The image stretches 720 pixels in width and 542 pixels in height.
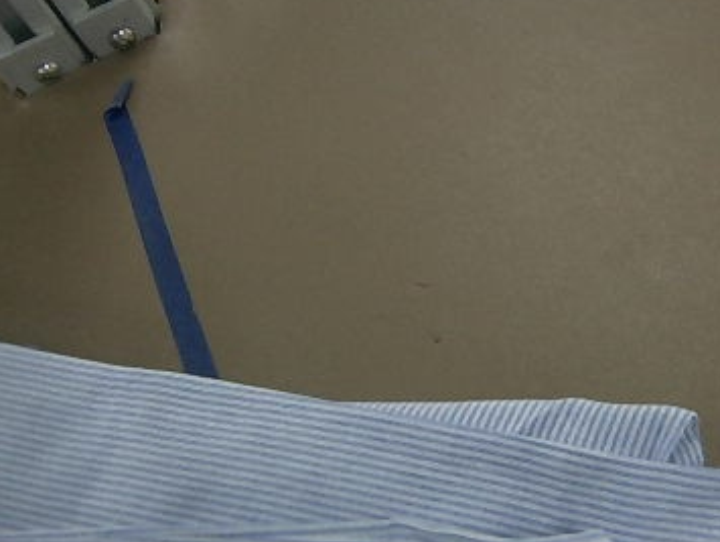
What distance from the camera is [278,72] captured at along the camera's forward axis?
14.95 inches

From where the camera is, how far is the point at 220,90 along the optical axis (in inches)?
15.07

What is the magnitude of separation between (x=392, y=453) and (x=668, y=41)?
0.181m

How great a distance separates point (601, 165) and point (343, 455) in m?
0.130

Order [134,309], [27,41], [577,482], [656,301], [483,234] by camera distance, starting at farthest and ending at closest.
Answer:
1. [27,41]
2. [134,309]
3. [483,234]
4. [656,301]
5. [577,482]

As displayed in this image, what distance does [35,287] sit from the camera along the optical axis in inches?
14.05

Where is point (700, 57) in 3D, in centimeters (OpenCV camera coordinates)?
(12.2, -7.7, 32.6)

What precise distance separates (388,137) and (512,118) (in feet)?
0.151

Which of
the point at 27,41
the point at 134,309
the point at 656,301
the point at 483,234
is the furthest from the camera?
the point at 27,41

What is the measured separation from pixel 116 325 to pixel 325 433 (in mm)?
94

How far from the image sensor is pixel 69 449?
311 mm

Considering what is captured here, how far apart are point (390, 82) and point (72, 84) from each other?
0.442 ft

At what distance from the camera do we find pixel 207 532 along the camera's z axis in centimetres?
27.9

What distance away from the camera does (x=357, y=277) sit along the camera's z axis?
1.047 ft

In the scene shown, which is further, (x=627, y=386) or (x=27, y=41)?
(x=27, y=41)

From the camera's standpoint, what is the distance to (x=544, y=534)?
0.837 feet

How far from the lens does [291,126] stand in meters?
0.363

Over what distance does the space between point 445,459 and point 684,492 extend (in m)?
0.068

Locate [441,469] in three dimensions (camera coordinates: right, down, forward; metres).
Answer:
(0.024, 0.058, 0.271)

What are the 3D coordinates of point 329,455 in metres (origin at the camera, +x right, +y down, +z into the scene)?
(-0.009, 0.055, 0.284)

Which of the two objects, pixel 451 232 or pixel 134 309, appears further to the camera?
pixel 134 309

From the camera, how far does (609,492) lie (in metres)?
0.252

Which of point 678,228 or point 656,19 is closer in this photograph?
point 678,228
